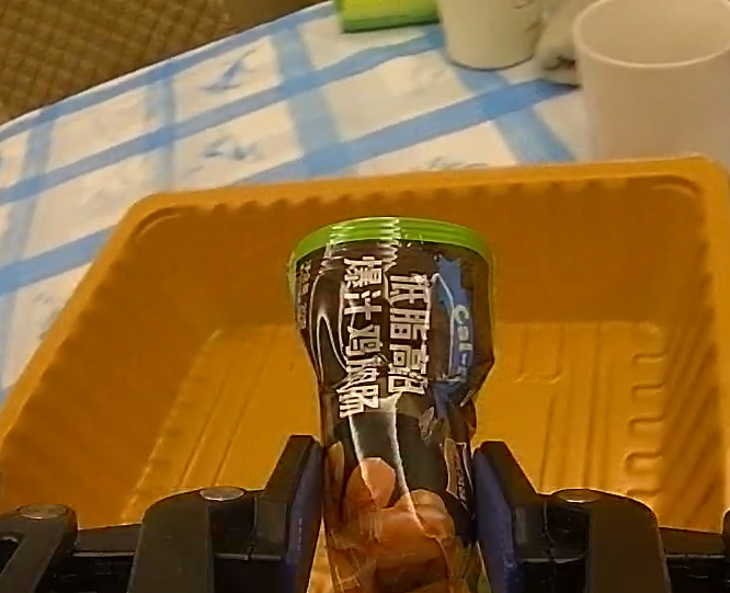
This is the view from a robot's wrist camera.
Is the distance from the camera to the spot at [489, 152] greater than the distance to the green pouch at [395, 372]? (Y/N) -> Y
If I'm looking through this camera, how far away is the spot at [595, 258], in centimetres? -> About 32.7 cm
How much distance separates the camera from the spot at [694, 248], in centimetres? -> About 28.8 cm
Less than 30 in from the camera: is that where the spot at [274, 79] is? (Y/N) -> Y
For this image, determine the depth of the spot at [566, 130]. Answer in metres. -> About 0.455 m
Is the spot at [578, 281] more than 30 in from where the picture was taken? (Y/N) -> N
